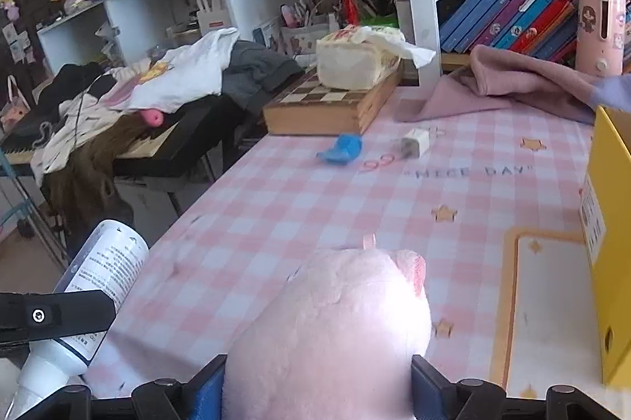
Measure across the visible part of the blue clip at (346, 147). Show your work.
True span ≈ 5.4 cm
Edge pixels: (328, 164), (360, 136)
Span in the image = √((360 - 328)² + (164 - 136)²) = 43 px
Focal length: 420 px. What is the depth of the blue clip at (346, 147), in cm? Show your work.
Distance = focal length · true span / span in the image = 420 · 5.4 / 43 = 52.7 cm
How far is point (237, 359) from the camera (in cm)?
12.1
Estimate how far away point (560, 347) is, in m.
0.27
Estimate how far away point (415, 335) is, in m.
0.13
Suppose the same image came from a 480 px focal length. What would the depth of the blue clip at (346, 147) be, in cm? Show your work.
Distance = focal length · true span / span in the image = 480 · 5.4 / 43 = 60.3 cm
